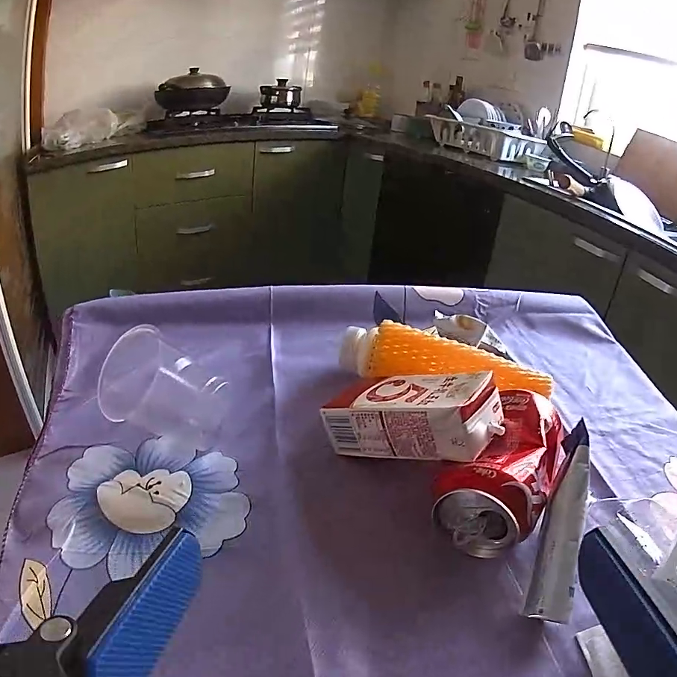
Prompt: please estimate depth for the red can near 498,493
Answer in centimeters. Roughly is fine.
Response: 24

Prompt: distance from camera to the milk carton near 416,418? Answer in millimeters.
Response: 268

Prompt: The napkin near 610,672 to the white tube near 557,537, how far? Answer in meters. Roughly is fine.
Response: 0.09

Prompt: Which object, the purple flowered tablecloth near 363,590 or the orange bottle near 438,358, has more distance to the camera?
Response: orange bottle

